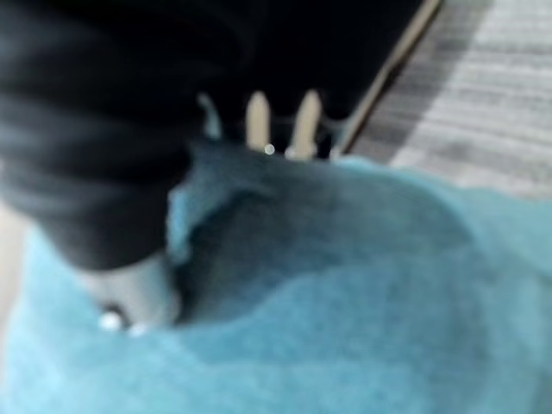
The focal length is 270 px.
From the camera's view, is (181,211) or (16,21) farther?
(181,211)

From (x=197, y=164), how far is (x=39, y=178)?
7.0 cm

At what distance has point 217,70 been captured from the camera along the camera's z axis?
0.066 m

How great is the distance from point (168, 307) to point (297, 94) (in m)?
0.117

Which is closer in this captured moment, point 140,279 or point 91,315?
point 140,279

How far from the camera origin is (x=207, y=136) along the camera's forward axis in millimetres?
120

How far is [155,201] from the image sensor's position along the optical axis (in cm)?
7.8

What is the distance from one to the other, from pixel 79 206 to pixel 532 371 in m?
0.199

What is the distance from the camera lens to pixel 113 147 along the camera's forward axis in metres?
0.060

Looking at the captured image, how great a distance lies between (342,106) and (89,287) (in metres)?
0.124

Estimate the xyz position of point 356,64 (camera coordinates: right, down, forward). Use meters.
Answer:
(0.032, -0.053, 0.092)

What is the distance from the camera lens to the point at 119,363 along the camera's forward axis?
0.137 m

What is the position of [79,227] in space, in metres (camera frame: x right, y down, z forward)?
(-0.051, 0.002, 0.076)

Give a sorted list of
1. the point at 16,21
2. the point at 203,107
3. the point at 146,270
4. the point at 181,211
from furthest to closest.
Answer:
1. the point at 181,211
2. the point at 146,270
3. the point at 203,107
4. the point at 16,21

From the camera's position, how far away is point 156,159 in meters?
0.069

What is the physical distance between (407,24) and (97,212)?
11.5 cm

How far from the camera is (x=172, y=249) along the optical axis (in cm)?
14.9

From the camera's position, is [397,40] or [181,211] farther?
[181,211]

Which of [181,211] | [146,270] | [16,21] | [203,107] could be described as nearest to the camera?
[16,21]

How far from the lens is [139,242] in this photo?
0.089 meters

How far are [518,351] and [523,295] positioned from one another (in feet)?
0.098

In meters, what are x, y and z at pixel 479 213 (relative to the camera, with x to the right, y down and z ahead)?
(0.121, -0.004, 0.153)

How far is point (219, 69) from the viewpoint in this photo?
67mm
